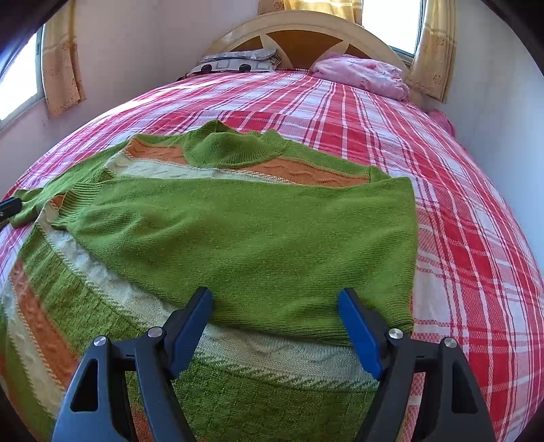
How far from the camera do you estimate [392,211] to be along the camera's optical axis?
0.502 feet

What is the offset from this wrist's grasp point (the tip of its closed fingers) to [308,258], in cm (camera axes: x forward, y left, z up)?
(0.0, -2.1, 2.1)

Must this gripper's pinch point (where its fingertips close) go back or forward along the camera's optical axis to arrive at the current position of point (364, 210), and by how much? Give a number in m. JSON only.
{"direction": "forward", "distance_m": 0.029}

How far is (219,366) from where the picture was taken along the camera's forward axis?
8.6 centimetres

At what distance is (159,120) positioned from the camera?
0.344m

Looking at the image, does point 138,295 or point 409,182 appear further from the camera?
point 409,182

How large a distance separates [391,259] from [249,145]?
187 millimetres

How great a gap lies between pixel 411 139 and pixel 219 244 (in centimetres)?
45.5

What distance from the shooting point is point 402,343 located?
0.061 meters

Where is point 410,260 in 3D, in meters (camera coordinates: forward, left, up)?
(0.118, -0.091, -0.017)

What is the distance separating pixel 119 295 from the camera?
10.3 centimetres

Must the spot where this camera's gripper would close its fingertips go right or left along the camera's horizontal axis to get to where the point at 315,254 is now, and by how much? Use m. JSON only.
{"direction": "right", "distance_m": 0.026}

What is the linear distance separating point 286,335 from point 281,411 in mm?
41

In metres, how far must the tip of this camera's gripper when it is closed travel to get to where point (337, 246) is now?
0.051

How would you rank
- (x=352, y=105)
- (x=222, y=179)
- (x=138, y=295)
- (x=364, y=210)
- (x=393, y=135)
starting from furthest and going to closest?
(x=352, y=105) → (x=393, y=135) → (x=222, y=179) → (x=364, y=210) → (x=138, y=295)

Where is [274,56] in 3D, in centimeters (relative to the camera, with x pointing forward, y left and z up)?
(109.0, -0.5, 127.1)

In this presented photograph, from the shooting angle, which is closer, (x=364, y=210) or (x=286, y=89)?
(x=364, y=210)

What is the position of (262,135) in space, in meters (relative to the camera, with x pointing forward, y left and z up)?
(0.254, 0.014, 0.130)

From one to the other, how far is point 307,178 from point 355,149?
133 mm

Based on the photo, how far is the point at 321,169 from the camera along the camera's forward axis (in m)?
0.214

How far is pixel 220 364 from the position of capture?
0.086 m

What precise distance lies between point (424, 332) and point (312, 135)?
29.3 cm

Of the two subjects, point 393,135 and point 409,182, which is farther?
point 393,135

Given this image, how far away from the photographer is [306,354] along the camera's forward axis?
92 millimetres

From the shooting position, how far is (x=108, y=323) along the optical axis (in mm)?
89

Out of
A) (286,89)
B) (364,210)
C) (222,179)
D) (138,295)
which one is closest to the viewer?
(138,295)

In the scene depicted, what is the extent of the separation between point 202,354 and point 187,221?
3.48 inches
